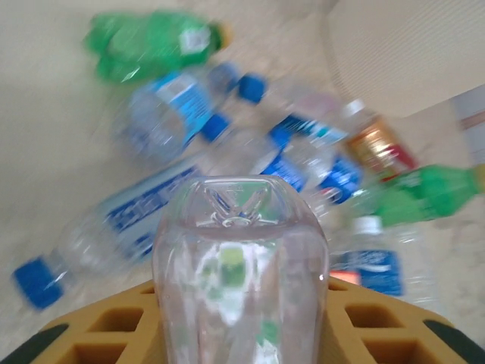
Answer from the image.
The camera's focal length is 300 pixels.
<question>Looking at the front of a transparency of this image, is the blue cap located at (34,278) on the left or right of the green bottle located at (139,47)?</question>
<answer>left</answer>
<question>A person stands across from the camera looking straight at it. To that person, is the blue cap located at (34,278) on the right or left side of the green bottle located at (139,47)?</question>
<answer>right</answer>
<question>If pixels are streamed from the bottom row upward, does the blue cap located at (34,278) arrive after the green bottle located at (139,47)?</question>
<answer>no</answer>
